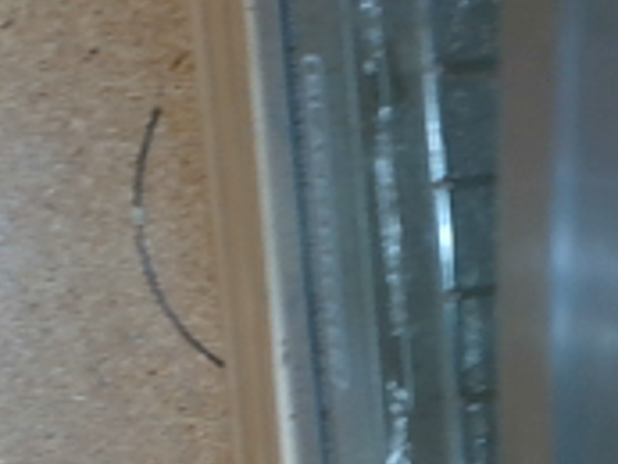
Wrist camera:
Question: what is distance between the spot at pixel (337, 201) and the spot at pixel (123, 276)
Answer in centimeters. No need to be exact. Leave out the unit.
Answer: 9

Question: The spot at pixel (373, 433) and the spot at pixel (173, 273): which of them is farther from the lens?
Answer: spot at pixel (173, 273)

Question: How distant is the spot at pixel (337, 58) from the spot at pixel (273, 226) in centimeters? No need to be exact. Leave out the unit.
Answer: 4

Question: Compute the depth of the spot at pixel (273, 226) in camera coordinates. Answer in centimeters. No need to be exact. Leave out the unit.
Answer: 23

